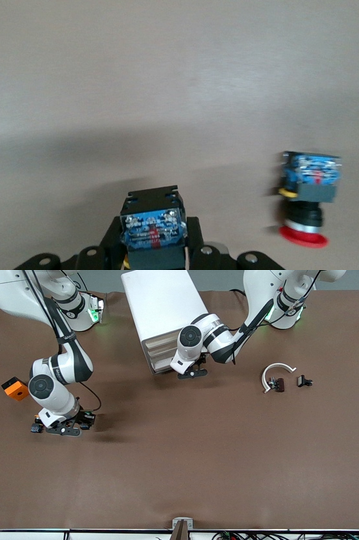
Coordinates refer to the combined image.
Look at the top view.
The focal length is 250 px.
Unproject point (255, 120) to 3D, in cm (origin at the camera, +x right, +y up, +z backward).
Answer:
(6.9, 1.3, -22.8)

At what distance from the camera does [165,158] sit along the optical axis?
226 millimetres

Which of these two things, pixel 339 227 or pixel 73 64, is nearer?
pixel 73 64

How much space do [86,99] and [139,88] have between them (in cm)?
4.8

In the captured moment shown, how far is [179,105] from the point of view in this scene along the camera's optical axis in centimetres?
22.3

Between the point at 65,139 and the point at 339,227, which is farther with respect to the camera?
the point at 339,227

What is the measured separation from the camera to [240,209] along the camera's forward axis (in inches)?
9.21

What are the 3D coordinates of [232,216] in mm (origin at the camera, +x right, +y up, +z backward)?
(50, -76, -234)

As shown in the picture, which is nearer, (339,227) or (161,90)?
(161,90)

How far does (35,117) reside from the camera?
216mm

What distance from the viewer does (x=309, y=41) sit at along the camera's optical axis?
0.22 metres

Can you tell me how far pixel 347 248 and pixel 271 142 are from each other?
13.0 cm

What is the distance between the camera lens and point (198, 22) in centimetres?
21.7

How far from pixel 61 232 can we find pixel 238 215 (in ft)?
0.54

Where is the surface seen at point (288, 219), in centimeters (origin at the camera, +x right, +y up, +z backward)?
(9.5, -7.3, -21.9)

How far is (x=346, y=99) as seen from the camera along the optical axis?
231 mm

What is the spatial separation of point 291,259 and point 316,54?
0.19 meters

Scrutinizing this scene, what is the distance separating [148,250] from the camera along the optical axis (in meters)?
0.14

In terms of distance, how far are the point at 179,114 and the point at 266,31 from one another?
10.6cm

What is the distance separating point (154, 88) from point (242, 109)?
0.08 metres

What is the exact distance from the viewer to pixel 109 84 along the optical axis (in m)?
0.22
